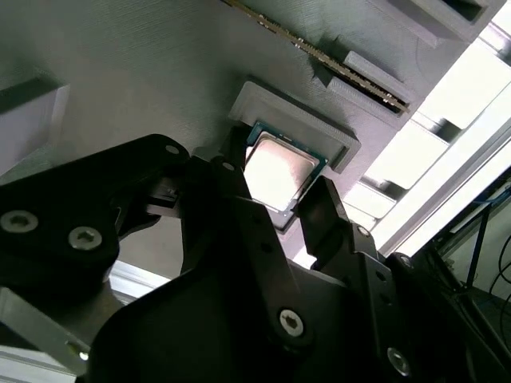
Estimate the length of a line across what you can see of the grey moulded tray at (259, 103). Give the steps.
Physical size ≈ 5.8 cm
Edges: (238, 96), (354, 155)
Size in the image = √((354 − 238)² + (155 − 96)²) = 130 px
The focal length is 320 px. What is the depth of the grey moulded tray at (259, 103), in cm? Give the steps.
Depth = focal length × physical size ÷ size in the image = 320 × 5.8 ÷ 130 = 14.3 cm
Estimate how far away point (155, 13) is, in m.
0.123
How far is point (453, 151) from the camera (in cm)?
16.2
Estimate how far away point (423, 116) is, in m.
0.151
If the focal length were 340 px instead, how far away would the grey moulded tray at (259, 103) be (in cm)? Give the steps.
Depth = focal length × physical size ÷ size in the image = 340 × 5.8 ÷ 130 = 15.2 cm
